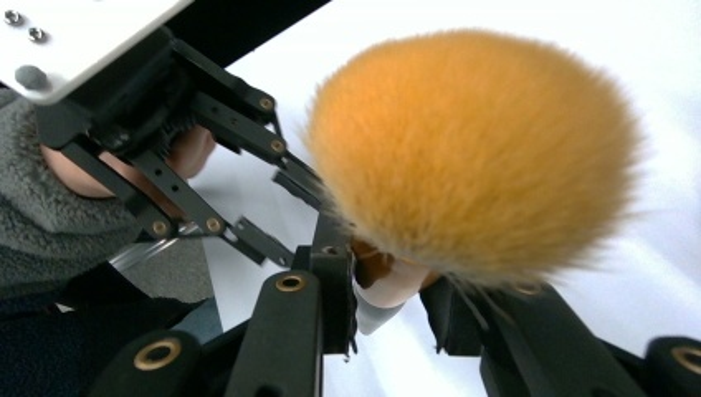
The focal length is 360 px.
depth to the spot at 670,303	18 centimetres
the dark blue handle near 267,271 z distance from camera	Not in view
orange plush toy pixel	472,149
